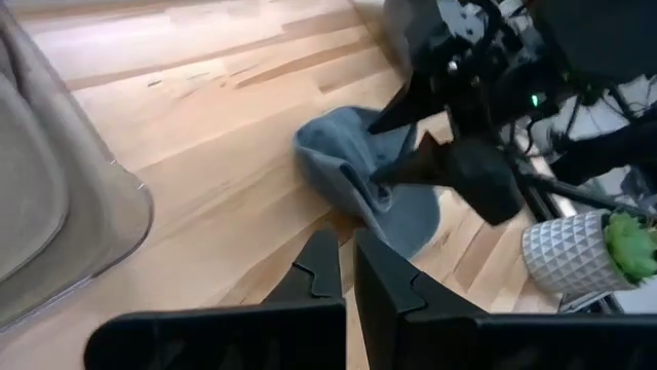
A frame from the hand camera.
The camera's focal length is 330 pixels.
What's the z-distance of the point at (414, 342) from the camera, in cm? It's about 5.6 centimetres away.
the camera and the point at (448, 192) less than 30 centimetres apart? No
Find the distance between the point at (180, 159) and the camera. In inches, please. Roughly 13.0 inches from the viewpoint.
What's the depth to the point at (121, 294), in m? Estimated at 0.266 metres.
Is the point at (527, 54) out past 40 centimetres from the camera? No
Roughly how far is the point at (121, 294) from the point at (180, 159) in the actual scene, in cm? 13.2 centimetres
